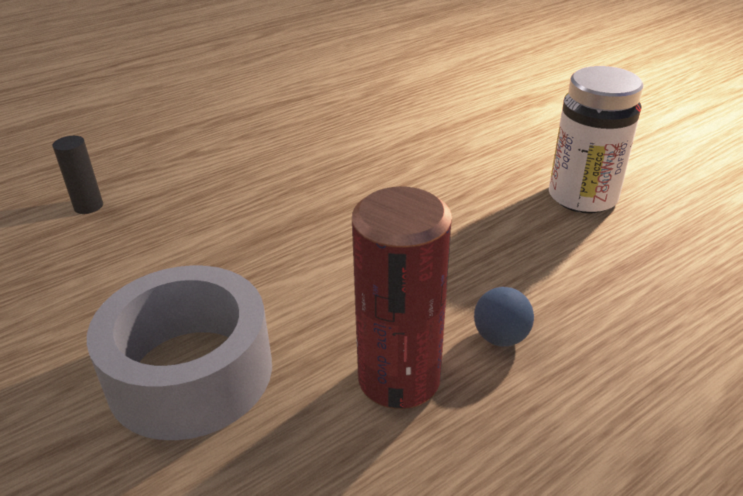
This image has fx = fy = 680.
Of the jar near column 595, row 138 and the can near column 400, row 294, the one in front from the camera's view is the can.
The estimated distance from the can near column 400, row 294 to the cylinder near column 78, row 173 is 0.35 metres.
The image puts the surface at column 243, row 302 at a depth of 0.43 metres.
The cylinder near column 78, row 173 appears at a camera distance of 0.58 metres.
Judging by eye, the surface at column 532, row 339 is 0.47 metres from the camera.
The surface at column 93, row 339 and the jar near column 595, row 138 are 0.39 metres apart.
